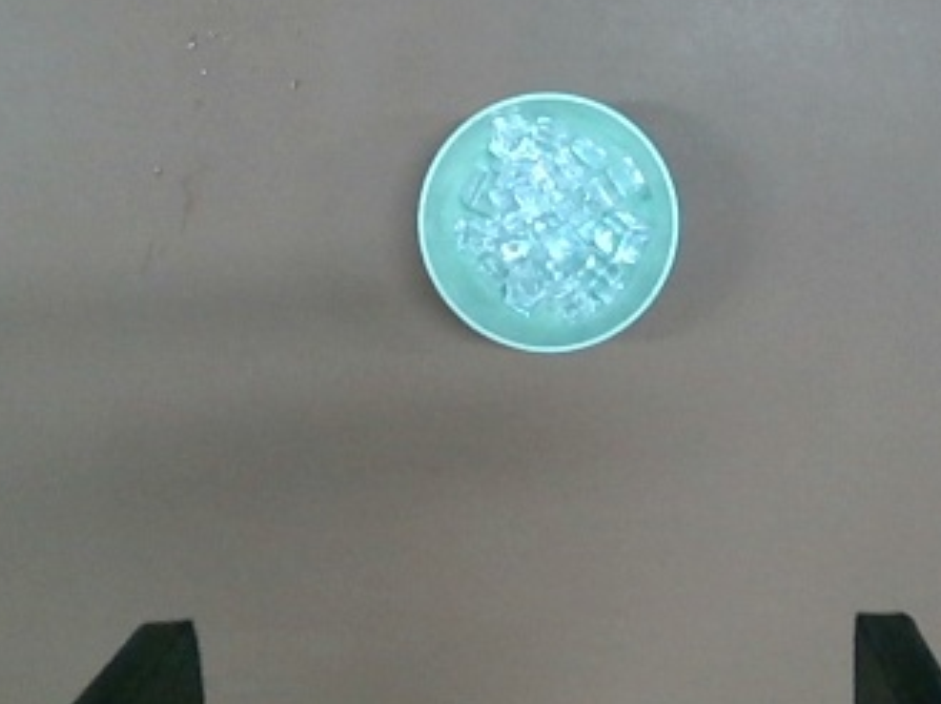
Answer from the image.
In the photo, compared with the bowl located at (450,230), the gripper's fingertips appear lower.
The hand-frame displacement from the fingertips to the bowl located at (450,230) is 6.7 centimetres left, 1.1 centimetres up and 44.0 centimetres forward.
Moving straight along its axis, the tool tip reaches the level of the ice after 44.3 centimetres.
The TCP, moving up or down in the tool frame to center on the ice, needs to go 1.7 centimetres up.
